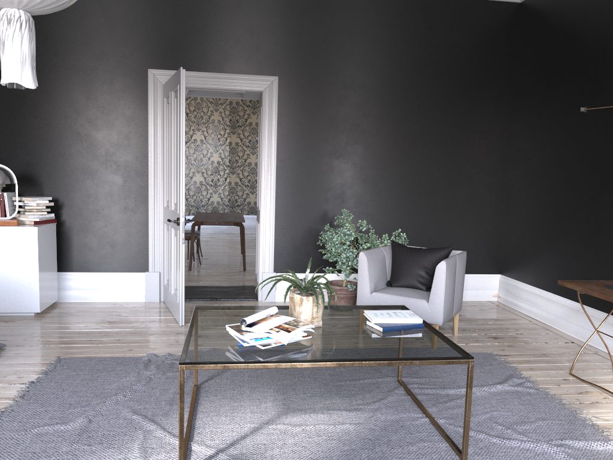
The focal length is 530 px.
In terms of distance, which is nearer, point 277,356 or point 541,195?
point 277,356

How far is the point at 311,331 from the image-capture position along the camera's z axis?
3.02 metres

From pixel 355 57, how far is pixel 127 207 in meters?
3.03

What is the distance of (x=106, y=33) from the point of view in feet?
18.3

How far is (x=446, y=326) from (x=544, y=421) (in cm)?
212

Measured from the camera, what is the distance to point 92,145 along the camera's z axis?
569 cm

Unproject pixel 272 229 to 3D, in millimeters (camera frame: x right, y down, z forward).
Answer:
(-385, -131, 6037)

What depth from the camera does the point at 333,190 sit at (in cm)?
611

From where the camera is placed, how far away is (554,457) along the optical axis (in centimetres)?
280

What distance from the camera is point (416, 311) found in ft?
14.6

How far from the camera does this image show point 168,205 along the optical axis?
18.5 ft

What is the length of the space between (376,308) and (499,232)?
3.46m

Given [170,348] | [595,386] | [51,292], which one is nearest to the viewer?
[595,386]

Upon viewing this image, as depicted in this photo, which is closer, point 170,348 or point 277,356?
point 277,356

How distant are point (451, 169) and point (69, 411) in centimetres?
479

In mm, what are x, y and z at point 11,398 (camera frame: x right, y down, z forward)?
(-1855, 990, 3340)

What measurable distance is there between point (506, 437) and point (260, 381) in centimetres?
163

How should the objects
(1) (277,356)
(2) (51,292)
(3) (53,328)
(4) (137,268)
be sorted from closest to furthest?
(1) (277,356)
(3) (53,328)
(2) (51,292)
(4) (137,268)

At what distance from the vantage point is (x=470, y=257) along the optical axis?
6453 millimetres

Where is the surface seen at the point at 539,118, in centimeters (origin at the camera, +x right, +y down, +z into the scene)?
(252, -132, 576)

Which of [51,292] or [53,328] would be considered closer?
[53,328]

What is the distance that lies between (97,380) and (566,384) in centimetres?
334

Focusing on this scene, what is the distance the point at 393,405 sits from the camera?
11.1 ft
